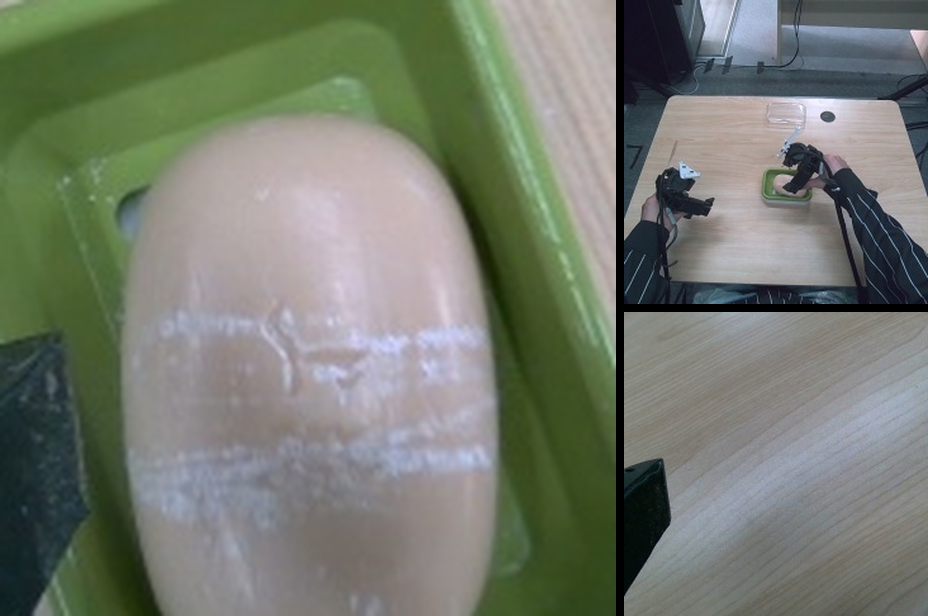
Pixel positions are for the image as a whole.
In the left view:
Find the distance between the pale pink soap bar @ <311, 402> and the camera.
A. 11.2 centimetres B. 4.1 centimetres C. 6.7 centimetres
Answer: A
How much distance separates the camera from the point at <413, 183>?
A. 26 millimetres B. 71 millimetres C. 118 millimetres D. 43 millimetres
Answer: C
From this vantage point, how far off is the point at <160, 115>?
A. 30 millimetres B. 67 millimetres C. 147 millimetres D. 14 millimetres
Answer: C
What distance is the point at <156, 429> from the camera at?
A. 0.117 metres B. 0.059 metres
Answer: A
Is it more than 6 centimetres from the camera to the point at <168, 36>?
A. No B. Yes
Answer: B
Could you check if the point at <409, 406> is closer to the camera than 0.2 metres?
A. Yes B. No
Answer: A
